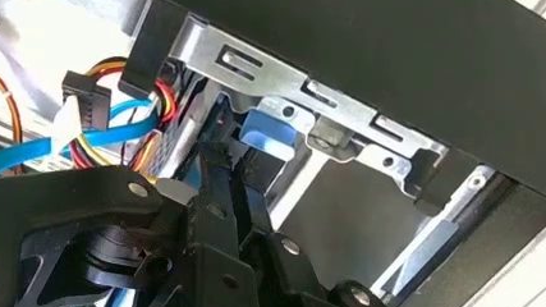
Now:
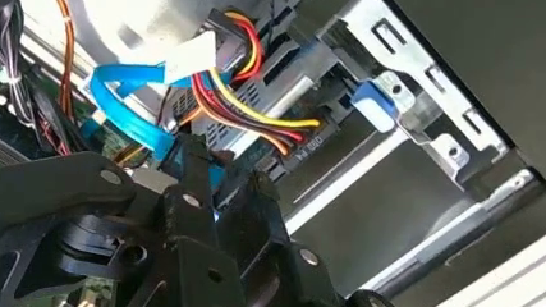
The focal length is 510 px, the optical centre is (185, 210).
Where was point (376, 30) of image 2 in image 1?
[222, 59]
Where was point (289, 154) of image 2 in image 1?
hidden
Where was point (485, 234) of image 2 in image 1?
[453, 251]
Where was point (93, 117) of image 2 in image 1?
hidden
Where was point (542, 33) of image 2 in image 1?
[425, 10]
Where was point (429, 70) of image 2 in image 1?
[306, 87]
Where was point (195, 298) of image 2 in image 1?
on the gripper
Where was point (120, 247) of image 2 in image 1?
moved
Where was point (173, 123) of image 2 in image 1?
hidden
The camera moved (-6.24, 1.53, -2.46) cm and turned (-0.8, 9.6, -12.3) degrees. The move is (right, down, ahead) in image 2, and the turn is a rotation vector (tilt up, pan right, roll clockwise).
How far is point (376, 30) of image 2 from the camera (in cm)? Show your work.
Same point in image 1: (222, 59)
Lens distortion: small
Without the rotation = (222, 59) rotated by (0.8, -9.6, 12.3) degrees = (169, 54)
Shift in x = 169 - 376 = -207 px
Pixels from centre = 169 - 185 = -16 px
Depth = (focal length * move right - pixels from centre * move ahead) / shift = (510 * (-6.24) - (-16) * (-2.46)) / (-207) = (-3182.4 - 39.36) / (-207) = -3221.76 / (-207) = 15.6 cm
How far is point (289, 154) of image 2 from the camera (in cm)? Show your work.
Same point in image 1: hidden, so can't triangulate
Estimated depth ≈ 18.4 cm
